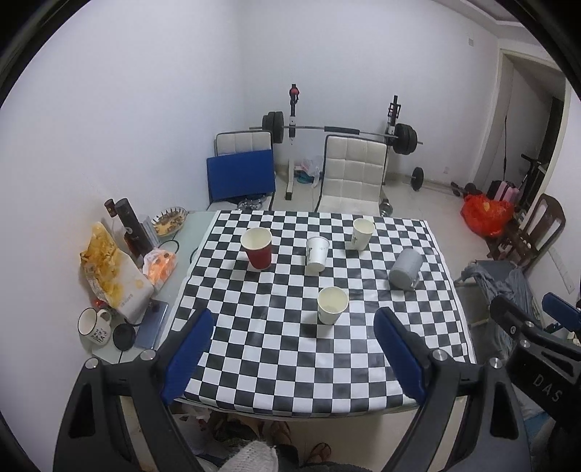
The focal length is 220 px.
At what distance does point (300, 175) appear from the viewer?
2.484 metres

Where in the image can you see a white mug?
(92, 325)

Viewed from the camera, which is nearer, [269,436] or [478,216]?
[269,436]

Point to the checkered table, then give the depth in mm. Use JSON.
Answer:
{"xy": [291, 363], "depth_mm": 489}

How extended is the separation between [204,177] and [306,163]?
1.388m

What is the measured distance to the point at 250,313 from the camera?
1.917ft

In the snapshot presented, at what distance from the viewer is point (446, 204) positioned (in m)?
2.272

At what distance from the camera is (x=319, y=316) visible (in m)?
0.555

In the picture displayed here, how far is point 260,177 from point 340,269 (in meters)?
1.008

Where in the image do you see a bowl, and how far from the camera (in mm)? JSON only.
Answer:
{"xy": [169, 219], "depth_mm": 852}

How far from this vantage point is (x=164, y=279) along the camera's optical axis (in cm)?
64.0

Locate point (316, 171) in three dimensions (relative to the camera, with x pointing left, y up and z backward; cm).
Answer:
(-27.4, 83.4, -238.9)

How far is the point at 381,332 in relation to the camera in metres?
0.107

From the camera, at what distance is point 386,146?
1.216 meters

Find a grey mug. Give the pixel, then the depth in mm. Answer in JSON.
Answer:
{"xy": [406, 269], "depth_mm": 587}

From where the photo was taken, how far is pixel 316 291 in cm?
63.4

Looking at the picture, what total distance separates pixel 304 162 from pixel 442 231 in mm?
1690

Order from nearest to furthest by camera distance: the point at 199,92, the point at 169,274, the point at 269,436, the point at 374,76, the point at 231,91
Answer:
1. the point at 169,274
2. the point at 269,436
3. the point at 199,92
4. the point at 231,91
5. the point at 374,76

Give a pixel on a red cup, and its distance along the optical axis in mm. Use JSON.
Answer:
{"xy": [256, 247], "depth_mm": 626}

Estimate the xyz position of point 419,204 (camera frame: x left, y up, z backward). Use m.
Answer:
(-1.461, 0.481, -2.227)

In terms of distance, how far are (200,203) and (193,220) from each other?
0.519 metres

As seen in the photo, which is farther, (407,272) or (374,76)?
(374,76)

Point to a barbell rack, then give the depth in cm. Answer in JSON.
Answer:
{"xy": [337, 130], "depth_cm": 188.9}
